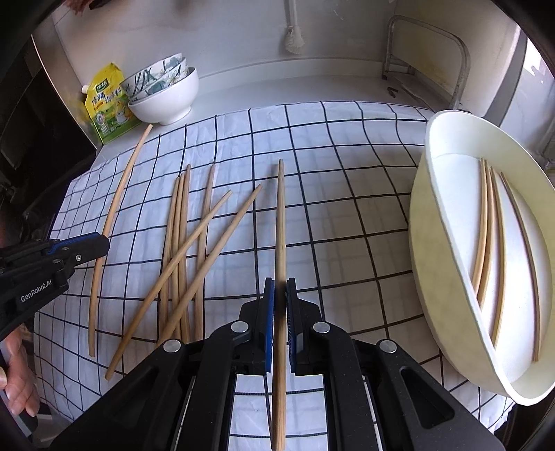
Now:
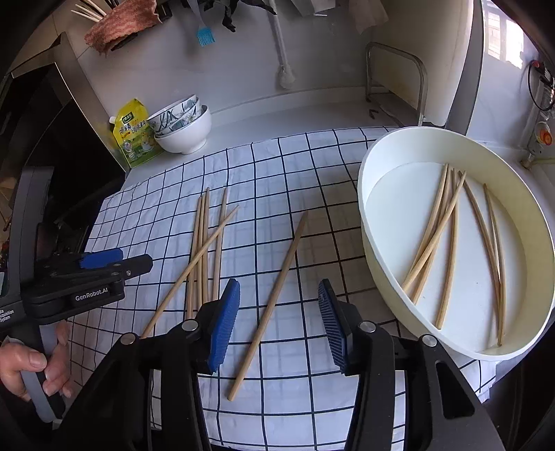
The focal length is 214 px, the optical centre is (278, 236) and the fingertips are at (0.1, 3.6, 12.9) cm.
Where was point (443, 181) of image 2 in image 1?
[484, 180]
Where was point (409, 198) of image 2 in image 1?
[457, 198]
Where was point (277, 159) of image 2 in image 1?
[283, 130]
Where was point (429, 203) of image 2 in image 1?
[477, 207]
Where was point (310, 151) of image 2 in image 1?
[326, 124]
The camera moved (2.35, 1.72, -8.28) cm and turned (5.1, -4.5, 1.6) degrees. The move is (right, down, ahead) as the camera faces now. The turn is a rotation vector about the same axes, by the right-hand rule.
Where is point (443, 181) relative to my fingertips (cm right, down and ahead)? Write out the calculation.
Match in image 1: (484, 180)
Lens distortion: too large to triangulate
Depth ≈ 21.7 cm
Right of the camera ≈ 22.2 cm
Down from the camera ≈ -7.5 cm
From the fingertips = (right, down, depth) − fingertips = (22.2, -7.5, 21.7) − (0.1, 3.6, 12.9) = (22.1, -11.1, 8.8) cm
Is that point where the fingertips would close? no
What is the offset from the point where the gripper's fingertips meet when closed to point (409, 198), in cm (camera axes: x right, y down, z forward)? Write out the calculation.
Match in image 1: (457, 198)
Lens distortion: too large to triangulate
Depth ≈ 22.1 cm
Right of the camera ≈ 15.8 cm
Down from the camera ≈ -4.6 cm
From the fingertips = (right, down, depth) − fingertips = (15.8, -4.6, 22.1) − (0.1, 3.6, 12.9) = (15.7, -8.2, 9.2) cm
Is that point where the fingertips would close? no
